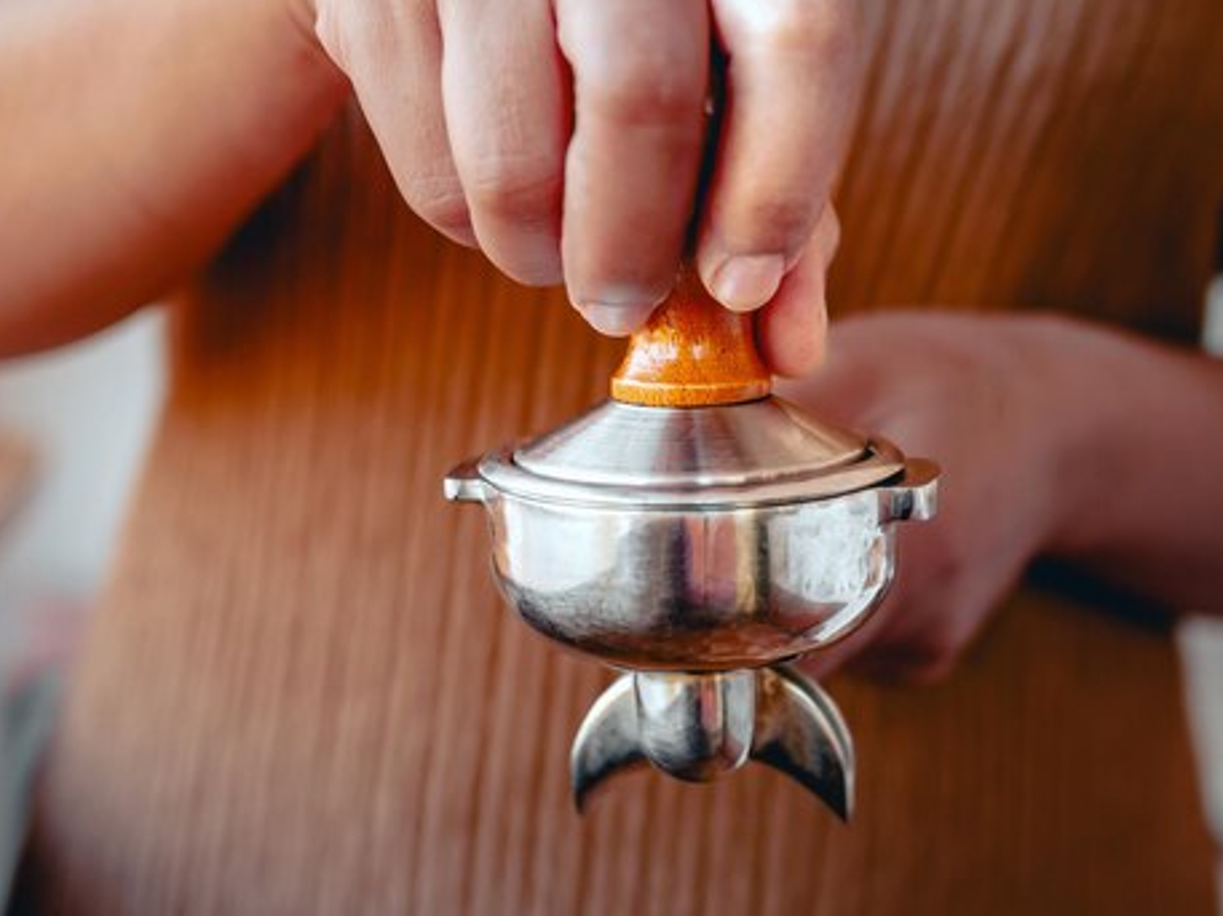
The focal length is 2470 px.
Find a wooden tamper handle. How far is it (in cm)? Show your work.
Position in the image: (691, 354)
Endpoints: (616, 370), (753, 344)
Apparent span = sqrt((753 - 616)^2 + (370 - 344)^2) = 139 px
Physical span ≈ 2.4 cm
Depth = focal length * physical span / apparent span = 2470 * 2.4 / 139 = 42.6 cm
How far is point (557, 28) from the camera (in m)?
0.394
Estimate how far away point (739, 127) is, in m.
0.395
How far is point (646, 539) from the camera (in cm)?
39.9
